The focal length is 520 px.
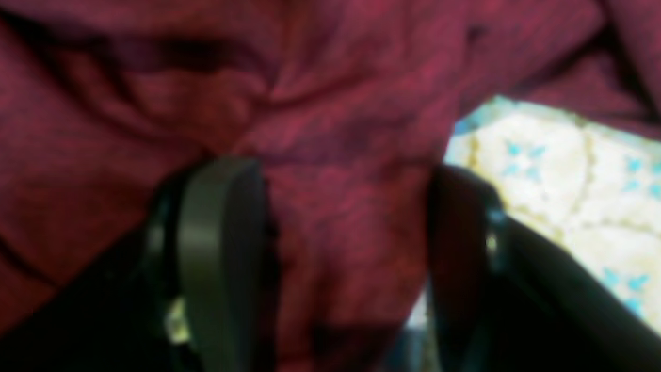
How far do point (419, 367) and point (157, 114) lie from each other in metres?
0.086

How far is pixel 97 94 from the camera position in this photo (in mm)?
125

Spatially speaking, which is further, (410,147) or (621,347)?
(410,147)

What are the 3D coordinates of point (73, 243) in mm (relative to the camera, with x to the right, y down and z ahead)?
(-60, 14, 120)

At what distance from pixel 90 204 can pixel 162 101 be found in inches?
1.16

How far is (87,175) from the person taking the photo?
0.119 m

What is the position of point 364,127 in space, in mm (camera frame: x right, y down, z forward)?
(7, -12, 108)

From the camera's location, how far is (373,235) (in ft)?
0.354

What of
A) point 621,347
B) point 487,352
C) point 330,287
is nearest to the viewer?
point 621,347

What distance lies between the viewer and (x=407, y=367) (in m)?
0.117

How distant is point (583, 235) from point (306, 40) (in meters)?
0.076

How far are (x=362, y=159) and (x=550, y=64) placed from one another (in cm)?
4.7

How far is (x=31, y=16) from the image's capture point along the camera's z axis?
0.119 meters

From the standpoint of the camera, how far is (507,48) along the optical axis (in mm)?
111

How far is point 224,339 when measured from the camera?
8.7 centimetres

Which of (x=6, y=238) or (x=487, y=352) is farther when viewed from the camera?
(x=6, y=238)

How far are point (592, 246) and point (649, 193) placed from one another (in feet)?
0.058

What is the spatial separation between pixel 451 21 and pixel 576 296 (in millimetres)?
59

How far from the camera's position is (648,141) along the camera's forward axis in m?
0.120

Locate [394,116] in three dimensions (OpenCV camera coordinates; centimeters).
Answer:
(1.3, -1.4, 10.6)

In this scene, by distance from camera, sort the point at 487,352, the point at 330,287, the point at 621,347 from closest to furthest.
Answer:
the point at 621,347 → the point at 487,352 → the point at 330,287

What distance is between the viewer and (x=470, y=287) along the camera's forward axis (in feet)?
0.280

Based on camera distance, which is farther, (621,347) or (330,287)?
(330,287)
